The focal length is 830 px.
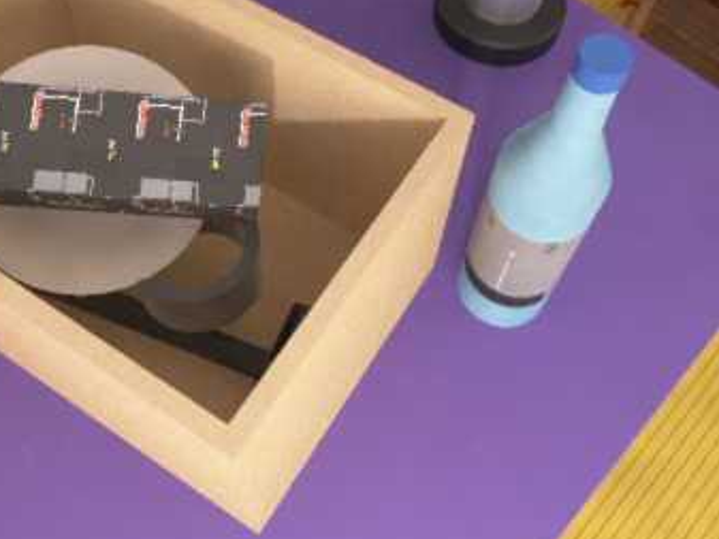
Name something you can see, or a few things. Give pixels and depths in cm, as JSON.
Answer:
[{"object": "box", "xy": [94, 150], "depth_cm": 52.7}, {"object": "bottle", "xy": [545, 192], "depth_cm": 53.0}]

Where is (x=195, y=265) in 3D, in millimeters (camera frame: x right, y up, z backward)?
(-140, 4, -715)

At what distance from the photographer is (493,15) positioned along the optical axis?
2.629 feet

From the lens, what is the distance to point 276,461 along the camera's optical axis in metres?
0.536

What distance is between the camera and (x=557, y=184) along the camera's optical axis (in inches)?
20.60

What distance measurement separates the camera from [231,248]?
0.723 m

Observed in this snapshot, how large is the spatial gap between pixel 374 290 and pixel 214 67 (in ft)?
0.771

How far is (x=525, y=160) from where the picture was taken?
0.529m

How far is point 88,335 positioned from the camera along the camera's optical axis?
453mm

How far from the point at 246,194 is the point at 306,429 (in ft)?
0.539

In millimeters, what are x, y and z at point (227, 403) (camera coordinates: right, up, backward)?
(-103, -104, -664)

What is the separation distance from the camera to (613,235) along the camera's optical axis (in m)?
0.750

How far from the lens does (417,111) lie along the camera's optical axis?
0.540 m

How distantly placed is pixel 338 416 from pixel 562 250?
0.219 metres
